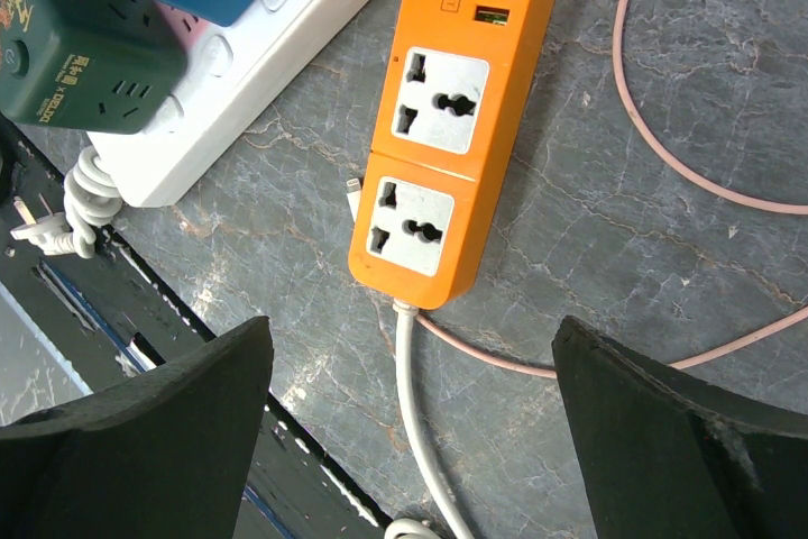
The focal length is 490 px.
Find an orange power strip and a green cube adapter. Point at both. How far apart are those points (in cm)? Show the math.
Orange power strip: at (468, 42), depth ≈ 17.3 cm
Green cube adapter: at (82, 61), depth ≈ 19.0 cm
Difference across the image ≈ 15.1 cm
Depth difference = 19.0 - 17.3 = 1.7 cm
Straight-line distance = √(difference across the image² + depth difference²) = √(15.1² + 1.7²) = 15.2 cm
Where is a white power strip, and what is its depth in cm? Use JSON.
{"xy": [250, 56], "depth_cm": 21.5}
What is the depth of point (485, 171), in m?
0.180
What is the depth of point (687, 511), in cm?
7.7
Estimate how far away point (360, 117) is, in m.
0.231
